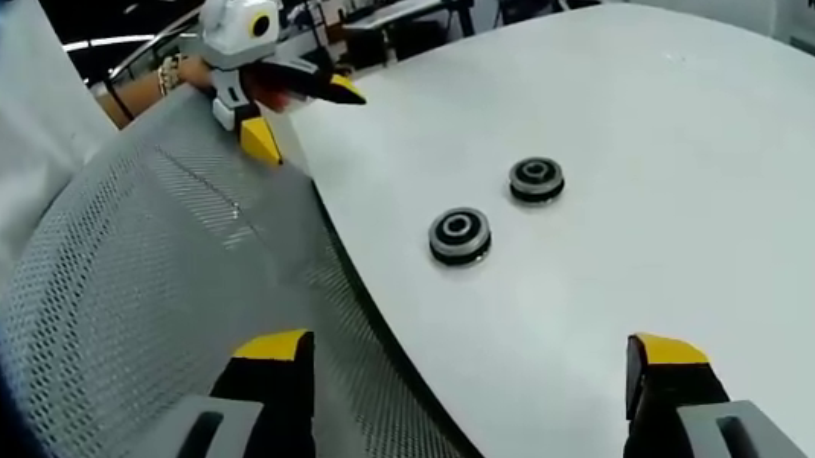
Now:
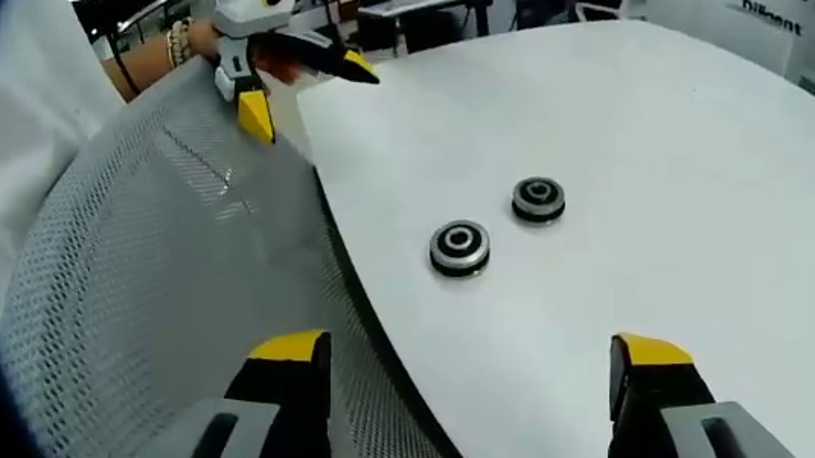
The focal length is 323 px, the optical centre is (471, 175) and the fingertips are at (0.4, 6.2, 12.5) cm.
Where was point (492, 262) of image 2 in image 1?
[494, 246]
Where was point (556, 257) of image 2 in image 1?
[558, 236]
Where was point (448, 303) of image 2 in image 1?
[451, 292]
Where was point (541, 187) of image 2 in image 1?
[537, 167]
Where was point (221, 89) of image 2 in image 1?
[220, 119]
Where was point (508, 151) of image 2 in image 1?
[501, 138]
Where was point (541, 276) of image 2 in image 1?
[545, 255]
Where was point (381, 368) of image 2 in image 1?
[396, 376]
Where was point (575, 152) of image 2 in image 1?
[569, 132]
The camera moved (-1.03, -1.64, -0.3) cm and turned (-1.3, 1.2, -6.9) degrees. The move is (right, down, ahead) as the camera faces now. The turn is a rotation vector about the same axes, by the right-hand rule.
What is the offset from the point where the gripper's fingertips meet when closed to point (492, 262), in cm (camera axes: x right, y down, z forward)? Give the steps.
Same point in image 1: (494, 246)
Lens distortion: small
Without the rotation = (494, 246) rotated by (1.3, -1.2, 6.9) degrees = (479, 240)
Disparity in y = 240 - 262 = -22 px
Pixels from centre = 240 - 175 = 65 px
Depth = (focal length × move down - pixels from centre × move ahead) / disparity = (323 × (-1.64) - 65 × (-0.3)) / (-22) = (-529.72 - (-19.5)) / (-22) = -510.22 / (-22) = 23.2 cm
Right of the camera ≈ 1.6 cm
Down from the camera ≈ 6.4 cm
From the fingertips = (right, down, depth) - fingertips = (1.6, 6.4, 23.2) - (0.4, 6.2, 12.5) = (1.2, 0.2, 10.7) cm
Would the fingertips close on that exact spot? no
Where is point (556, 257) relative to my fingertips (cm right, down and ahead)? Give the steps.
Same point in image 1: (558, 236)
Lens distortion: too large to triangulate
Estimated depth ≈ 22.5 cm
Right of the camera ≈ 6.2 cm
Down from the camera ≈ 6.0 cm
From the fingertips = (right, down, depth) - fingertips = (6.2, 6.0, 22.5) - (0.4, 6.2, 12.5) = (5.8, -0.2, 10.0) cm
Would the fingertips close on that exact spot? no
